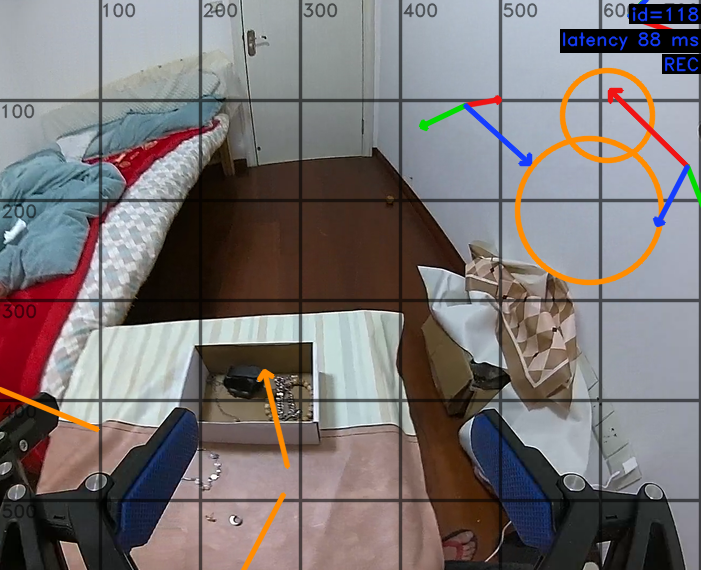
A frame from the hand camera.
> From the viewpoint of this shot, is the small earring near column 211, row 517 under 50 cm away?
yep
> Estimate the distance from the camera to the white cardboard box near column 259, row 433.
35.7 cm
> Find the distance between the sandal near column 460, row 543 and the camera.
57.3 cm
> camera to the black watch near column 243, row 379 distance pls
41.2 cm
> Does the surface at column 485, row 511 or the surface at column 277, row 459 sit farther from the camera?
the surface at column 485, row 511
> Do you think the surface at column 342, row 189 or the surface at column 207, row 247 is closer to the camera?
the surface at column 207, row 247
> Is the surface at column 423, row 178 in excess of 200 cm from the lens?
nope
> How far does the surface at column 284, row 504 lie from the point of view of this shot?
32.6 cm
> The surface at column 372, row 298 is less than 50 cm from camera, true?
nope
